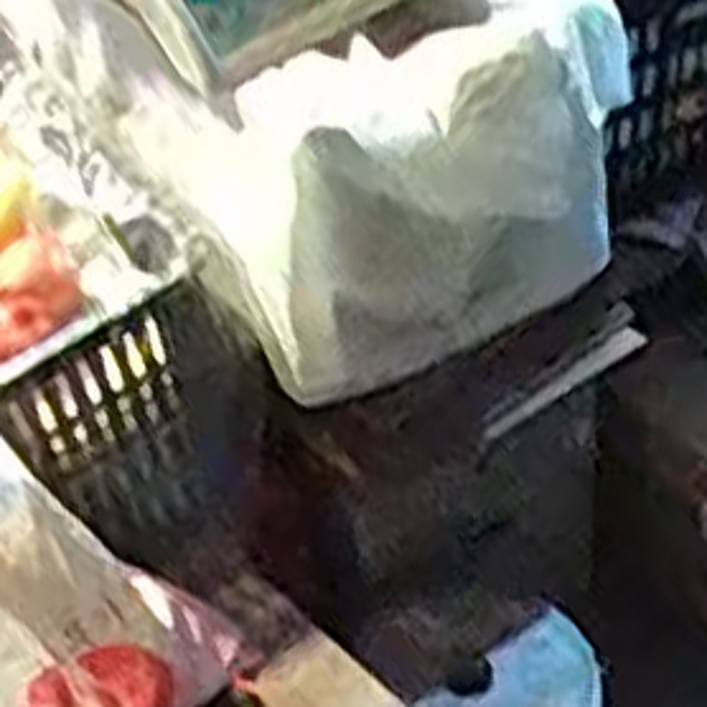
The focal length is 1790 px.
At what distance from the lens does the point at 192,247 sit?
1.40m

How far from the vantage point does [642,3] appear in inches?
67.64

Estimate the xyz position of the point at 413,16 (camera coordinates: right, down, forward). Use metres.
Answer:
(0.047, -0.257, 1.393)

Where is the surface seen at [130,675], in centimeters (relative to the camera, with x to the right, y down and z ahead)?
(-16.5, 23.9, 132.6)

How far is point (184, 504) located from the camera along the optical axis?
1.52m

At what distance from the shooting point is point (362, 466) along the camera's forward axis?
154.8 cm

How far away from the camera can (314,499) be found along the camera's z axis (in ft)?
5.12

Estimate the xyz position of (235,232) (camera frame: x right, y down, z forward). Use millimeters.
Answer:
(-91, -92, 1401)

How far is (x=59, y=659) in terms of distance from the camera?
4.281ft

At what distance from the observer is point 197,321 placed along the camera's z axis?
1434mm

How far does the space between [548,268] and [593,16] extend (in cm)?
22.8

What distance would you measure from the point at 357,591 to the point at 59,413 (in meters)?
0.35

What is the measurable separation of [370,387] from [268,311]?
0.13m

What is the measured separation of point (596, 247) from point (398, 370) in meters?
0.20

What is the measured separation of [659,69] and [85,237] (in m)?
0.62

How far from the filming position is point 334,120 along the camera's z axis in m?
1.32

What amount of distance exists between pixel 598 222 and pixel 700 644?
1.698ft

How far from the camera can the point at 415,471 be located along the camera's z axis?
1.57 metres
